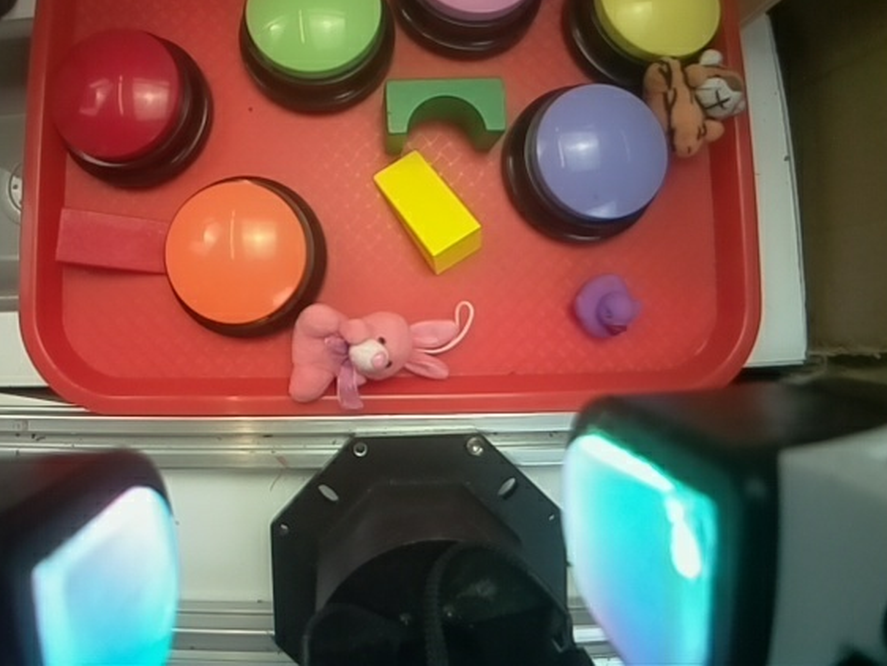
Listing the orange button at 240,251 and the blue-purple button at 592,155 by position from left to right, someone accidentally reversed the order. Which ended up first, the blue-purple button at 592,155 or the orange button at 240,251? The blue-purple button.
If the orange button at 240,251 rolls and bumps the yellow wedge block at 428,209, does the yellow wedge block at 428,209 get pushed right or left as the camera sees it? Right.
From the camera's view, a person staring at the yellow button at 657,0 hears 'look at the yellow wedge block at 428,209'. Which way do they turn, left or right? Left.
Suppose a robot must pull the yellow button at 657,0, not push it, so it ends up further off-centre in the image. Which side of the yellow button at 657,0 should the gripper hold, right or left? Right.
